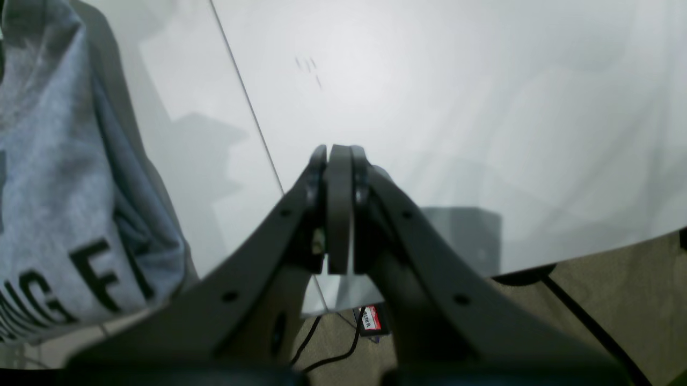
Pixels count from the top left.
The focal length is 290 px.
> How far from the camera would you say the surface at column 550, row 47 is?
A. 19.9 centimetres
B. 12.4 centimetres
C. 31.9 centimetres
B. 12.4 centimetres
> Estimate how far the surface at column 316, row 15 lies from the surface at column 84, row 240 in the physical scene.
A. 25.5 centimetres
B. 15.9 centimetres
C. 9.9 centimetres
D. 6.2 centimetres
B. 15.9 centimetres
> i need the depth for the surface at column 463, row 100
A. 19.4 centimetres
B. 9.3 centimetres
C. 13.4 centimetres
C. 13.4 centimetres
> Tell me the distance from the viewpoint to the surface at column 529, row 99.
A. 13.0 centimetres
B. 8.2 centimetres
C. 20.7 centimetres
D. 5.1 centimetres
A. 13.0 centimetres
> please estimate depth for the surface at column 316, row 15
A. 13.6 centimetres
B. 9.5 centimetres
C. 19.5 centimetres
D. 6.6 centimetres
A. 13.6 centimetres
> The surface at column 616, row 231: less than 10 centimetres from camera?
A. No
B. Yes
A. No
